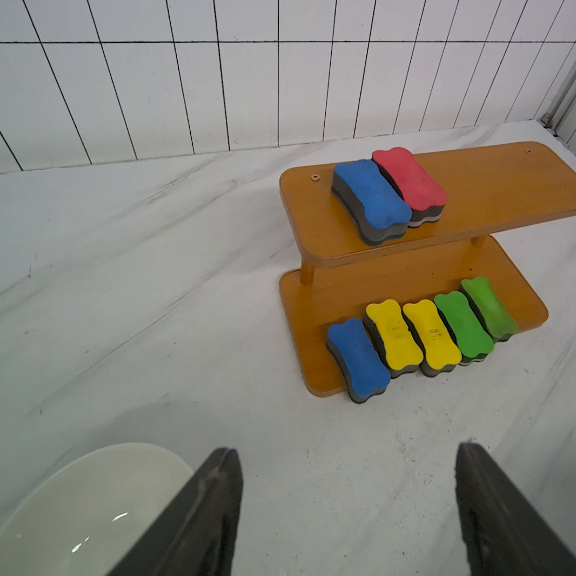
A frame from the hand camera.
Q: wondering how long the blue eraser at column 364, row 372 is
A: 67 mm
Q: Not the length, the width: how wide is the blue eraser at column 364, row 372?
A: 37 mm
Q: Using depth, how far is the red eraser at column 415, row 185 from the blue eraser at column 364, row 372?
A: 157 mm
Q: What is the depth value of the blue eraser at column 364, row 372?
A: 323 mm
